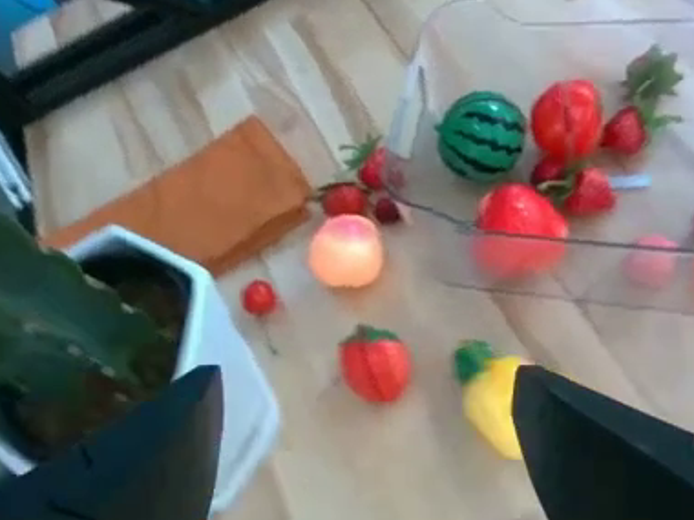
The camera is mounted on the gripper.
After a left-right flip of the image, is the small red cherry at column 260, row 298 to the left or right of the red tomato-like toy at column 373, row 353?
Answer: right
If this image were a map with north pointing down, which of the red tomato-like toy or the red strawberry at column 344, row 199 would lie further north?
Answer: the red tomato-like toy
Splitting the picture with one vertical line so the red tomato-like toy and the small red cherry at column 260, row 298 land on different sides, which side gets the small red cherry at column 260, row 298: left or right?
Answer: left
